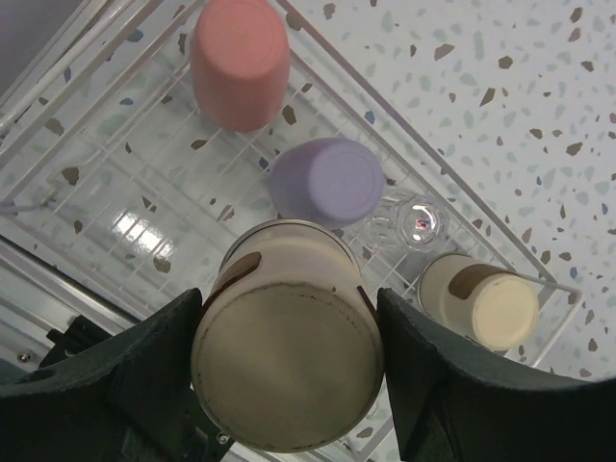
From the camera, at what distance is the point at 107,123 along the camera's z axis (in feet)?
1.126

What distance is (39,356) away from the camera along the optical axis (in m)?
0.345

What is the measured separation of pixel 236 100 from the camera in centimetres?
24.9

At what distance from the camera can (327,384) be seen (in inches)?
4.67

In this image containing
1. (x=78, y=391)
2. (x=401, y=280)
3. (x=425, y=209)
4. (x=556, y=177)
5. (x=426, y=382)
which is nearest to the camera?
(x=78, y=391)

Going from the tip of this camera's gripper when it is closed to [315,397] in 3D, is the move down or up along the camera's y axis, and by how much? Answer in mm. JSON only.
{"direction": "down", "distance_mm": 28}

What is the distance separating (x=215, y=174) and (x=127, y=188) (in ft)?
0.270

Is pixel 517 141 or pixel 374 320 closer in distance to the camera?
pixel 374 320

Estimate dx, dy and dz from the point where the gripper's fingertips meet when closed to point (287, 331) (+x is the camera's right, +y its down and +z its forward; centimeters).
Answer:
(0.0, 0.5, -3.4)

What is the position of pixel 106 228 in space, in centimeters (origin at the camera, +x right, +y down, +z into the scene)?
(-19.6, -0.5, 35.2)

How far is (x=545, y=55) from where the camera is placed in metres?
0.436

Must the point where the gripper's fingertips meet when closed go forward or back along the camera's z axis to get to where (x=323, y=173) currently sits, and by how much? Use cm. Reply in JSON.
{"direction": "forward", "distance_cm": 8.8}

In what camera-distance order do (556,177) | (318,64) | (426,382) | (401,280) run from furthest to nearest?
(556,177) > (401,280) > (318,64) > (426,382)

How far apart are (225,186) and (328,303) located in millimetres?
283

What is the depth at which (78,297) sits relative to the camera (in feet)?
1.154

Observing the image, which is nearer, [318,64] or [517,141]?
[318,64]

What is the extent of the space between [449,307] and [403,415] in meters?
0.236

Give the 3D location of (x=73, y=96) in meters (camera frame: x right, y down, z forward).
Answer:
(-0.218, -0.124, 0.335)

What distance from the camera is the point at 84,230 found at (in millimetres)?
346

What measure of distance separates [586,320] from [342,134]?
1.332ft

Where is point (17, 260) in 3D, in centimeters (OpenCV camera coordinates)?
(-26.9, 2.4, 33.6)

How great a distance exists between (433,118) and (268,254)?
34.2 centimetres

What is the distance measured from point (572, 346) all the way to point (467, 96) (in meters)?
0.351

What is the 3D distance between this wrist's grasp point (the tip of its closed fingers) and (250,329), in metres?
0.036

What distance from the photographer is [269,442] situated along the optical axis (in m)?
0.121

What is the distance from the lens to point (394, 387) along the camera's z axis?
4.57 inches

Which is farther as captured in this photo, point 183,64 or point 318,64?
point 318,64
